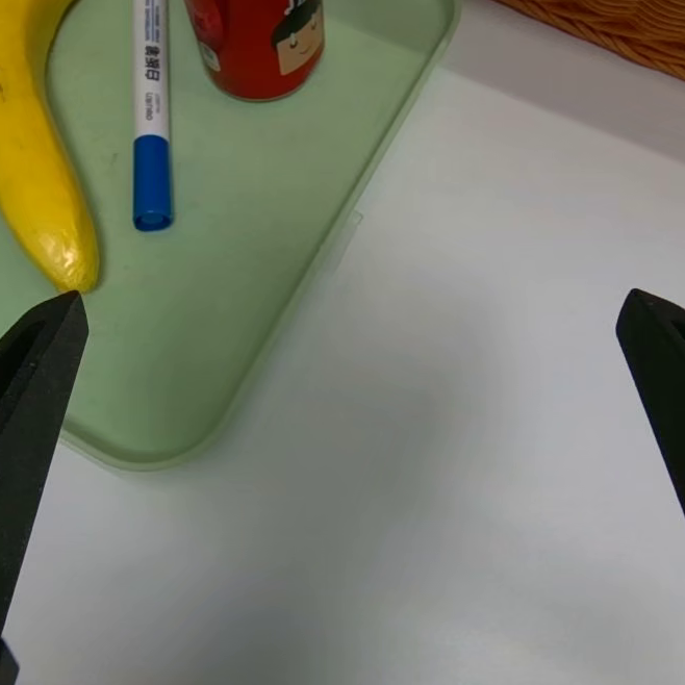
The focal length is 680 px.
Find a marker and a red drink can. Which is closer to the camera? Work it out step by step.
Marker: pixel (154, 216), depth ~ 27.9 cm
Red drink can: pixel (251, 0), depth ~ 24.8 cm
Comparison: 24.8 < 27.9
Answer: red drink can
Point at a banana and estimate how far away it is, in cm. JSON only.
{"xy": [16, 161], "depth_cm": 26.3}
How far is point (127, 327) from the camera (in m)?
0.28
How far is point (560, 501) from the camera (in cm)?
24.7
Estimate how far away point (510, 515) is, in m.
0.25
